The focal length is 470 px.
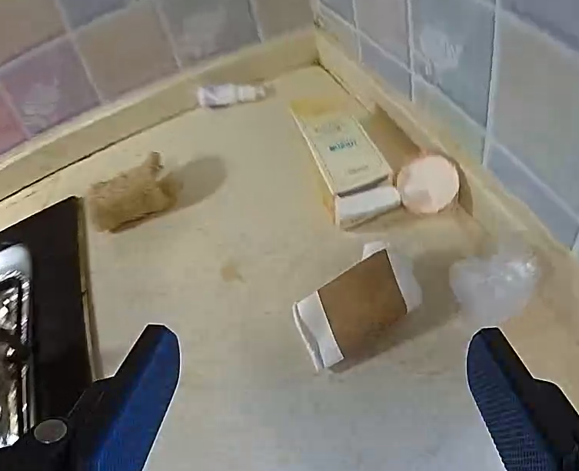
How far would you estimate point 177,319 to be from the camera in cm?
42.3

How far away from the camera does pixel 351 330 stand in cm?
36.6

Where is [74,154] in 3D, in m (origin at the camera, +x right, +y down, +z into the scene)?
(-0.308, -0.112, 0.620)

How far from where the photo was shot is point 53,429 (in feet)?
0.26

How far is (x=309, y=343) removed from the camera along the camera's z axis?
14.53 inches

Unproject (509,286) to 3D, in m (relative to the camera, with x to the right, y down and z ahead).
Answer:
(0.176, 0.043, 0.351)

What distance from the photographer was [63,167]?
0.62 m

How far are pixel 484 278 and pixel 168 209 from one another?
341 mm

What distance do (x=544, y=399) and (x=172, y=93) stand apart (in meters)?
0.63

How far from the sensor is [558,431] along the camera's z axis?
0.07 m

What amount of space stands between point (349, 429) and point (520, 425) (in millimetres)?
263

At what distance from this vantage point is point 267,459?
0.32 m

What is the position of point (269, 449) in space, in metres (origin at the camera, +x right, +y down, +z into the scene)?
(-0.016, 0.156, 0.323)

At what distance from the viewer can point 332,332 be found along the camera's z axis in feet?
1.20

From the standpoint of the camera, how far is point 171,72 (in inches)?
24.62

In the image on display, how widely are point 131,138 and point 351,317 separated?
1.405 feet
